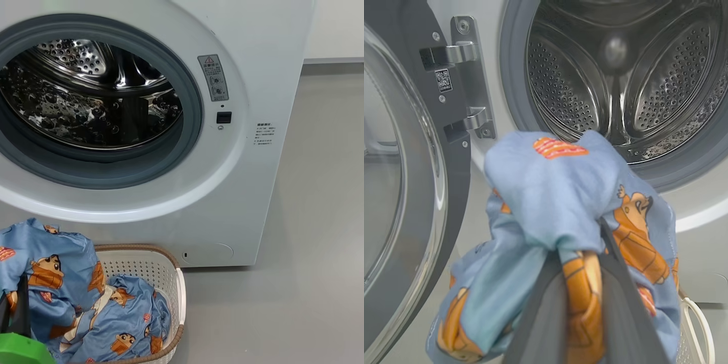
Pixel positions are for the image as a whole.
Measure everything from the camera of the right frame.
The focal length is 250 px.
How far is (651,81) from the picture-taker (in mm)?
588

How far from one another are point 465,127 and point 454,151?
0.037 metres

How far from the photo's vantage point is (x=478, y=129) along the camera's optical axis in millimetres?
353

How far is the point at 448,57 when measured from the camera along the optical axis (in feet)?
0.917

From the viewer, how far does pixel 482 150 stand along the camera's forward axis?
373mm

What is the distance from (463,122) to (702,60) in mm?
563

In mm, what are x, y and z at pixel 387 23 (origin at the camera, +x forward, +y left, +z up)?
(213, 126, 126)

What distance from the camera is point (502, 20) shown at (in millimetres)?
287

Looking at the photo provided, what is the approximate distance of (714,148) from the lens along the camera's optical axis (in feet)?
1.053

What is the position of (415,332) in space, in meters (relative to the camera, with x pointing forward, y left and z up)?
(0.499, 0.256, -0.297)

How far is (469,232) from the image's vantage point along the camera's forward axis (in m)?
0.452

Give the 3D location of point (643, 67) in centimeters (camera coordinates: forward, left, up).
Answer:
(57.2, -23.0, 27.4)

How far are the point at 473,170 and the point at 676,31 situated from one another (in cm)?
52.4

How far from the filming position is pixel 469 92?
32.8 cm

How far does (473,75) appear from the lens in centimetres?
31.7
